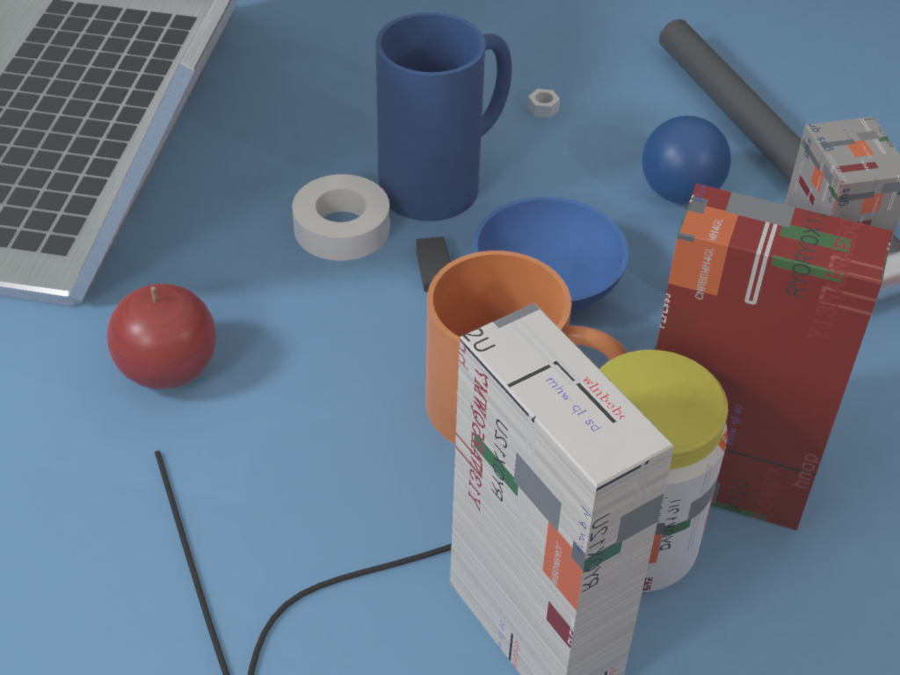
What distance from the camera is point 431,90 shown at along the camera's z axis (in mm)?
813

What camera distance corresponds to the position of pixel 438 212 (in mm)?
882

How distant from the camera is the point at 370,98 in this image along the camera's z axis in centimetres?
97.5

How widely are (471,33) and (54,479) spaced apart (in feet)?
1.181

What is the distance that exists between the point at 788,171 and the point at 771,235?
0.309 meters

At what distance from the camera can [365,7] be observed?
1.055m

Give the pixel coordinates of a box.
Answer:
(551,498)

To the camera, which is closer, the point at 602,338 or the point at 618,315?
the point at 602,338

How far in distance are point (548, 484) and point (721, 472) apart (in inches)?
7.58

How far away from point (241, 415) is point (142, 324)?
7.5cm

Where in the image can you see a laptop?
(87,127)

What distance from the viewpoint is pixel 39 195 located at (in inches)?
34.52

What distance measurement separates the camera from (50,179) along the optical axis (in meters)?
0.888

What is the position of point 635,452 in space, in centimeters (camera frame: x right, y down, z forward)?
(7.0, 4.4, 52.5)

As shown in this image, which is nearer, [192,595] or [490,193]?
[192,595]

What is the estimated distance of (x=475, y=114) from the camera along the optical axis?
0.845 meters

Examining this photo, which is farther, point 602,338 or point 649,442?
point 602,338

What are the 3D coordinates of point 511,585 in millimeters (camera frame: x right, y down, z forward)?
(28, 113, 626)

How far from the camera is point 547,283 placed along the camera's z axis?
74.4 cm
